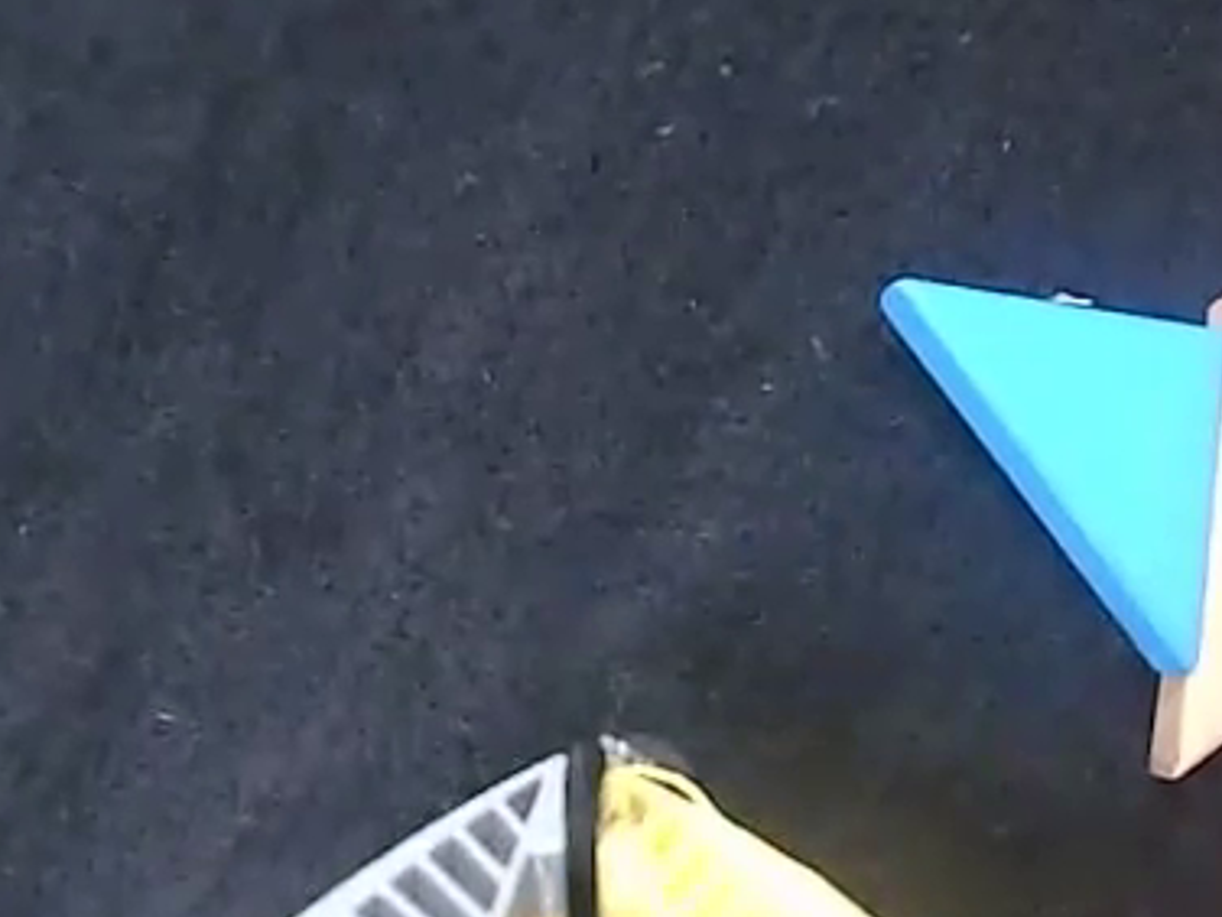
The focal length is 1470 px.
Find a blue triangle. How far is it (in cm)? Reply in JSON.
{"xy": [1096, 404], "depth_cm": 14.8}
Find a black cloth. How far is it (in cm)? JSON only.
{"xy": [281, 362], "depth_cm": 15.3}
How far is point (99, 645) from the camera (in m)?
0.15
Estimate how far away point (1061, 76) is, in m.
0.16
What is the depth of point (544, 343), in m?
0.15
